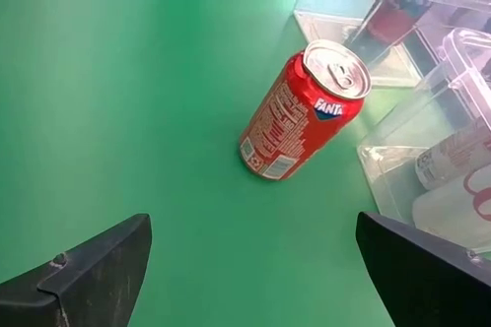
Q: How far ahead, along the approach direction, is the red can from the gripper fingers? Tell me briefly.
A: Roughly 12.9 centimetres.
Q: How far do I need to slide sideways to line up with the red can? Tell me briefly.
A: Roughly 4.5 centimetres right.
